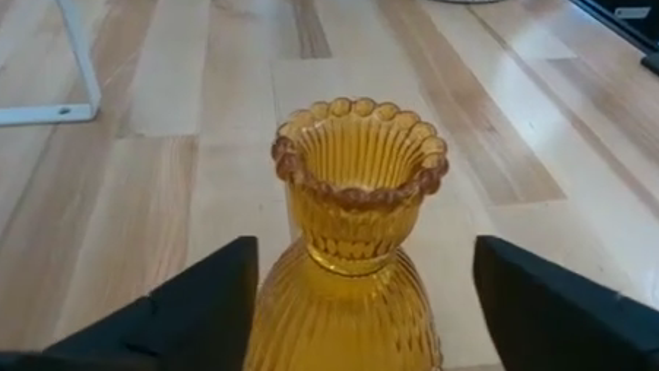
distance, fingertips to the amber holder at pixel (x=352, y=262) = 0.2 inches.
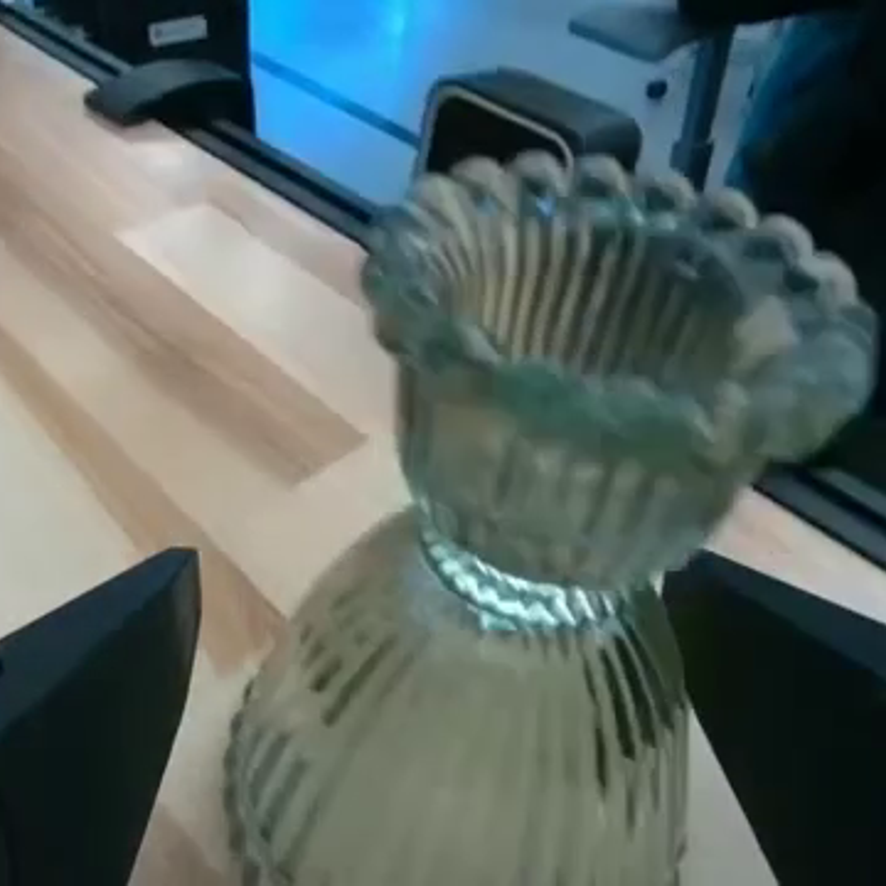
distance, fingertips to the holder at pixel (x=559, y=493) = 1.9 inches.
